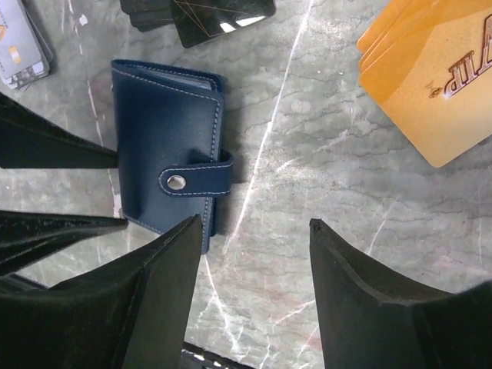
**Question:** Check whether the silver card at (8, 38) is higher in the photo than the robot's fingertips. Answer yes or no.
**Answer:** Yes

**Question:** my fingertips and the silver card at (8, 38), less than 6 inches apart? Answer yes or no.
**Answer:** No

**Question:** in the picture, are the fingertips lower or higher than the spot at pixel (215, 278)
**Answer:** Higher

